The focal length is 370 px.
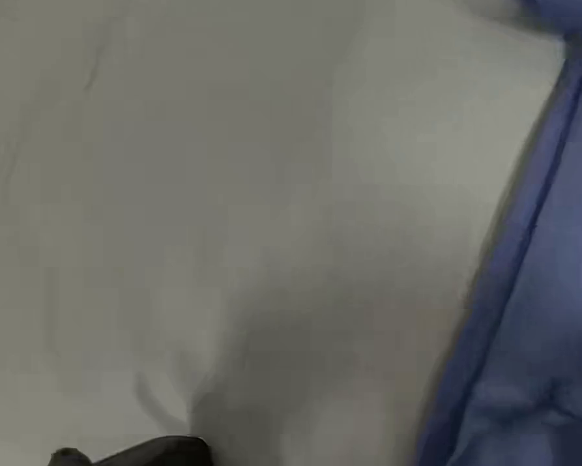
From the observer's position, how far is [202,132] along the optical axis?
11.2cm

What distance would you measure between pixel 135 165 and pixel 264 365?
74mm

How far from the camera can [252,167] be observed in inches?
4.22

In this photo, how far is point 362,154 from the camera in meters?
0.100

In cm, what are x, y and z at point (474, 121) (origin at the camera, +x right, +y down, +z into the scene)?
(4.9, -3.3, 9.2)

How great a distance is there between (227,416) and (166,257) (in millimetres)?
50

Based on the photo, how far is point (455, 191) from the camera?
0.299ft

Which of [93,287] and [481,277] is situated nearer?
[481,277]

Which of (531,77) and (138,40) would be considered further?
(138,40)

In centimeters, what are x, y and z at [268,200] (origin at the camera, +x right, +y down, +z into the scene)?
(-0.6, -0.9, 10.5)

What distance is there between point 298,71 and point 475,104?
0.173 ft

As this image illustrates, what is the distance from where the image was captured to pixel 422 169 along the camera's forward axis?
9.4cm

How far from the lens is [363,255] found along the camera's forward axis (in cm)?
9.8

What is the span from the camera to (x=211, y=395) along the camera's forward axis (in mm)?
104

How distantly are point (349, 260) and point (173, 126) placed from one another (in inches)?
2.74

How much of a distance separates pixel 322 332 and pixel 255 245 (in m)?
0.030

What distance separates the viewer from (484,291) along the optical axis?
3.35 inches

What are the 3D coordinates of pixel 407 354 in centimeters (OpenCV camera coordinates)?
(3.0, 3.2, 9.1)

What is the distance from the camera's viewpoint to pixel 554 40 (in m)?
0.087

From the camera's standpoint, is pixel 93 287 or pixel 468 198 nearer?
pixel 468 198

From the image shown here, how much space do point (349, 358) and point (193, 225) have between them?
0.059 m
